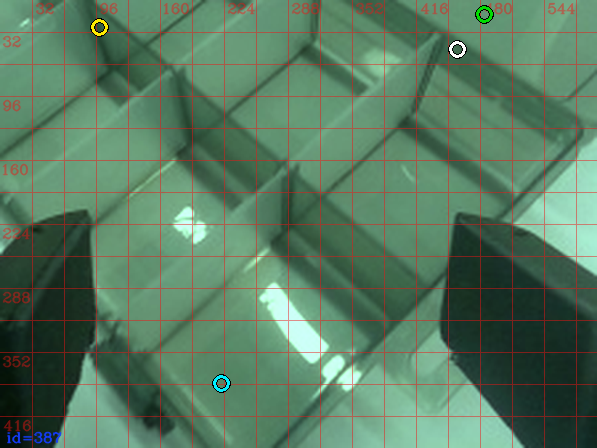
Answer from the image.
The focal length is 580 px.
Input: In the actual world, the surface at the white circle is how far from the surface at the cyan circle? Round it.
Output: 12 centimeters
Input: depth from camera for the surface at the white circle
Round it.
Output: 18 centimeters
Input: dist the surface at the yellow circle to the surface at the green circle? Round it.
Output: 15 centimeters
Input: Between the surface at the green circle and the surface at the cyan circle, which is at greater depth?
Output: the surface at the green circle
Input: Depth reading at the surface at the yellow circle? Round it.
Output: 19 centimeters
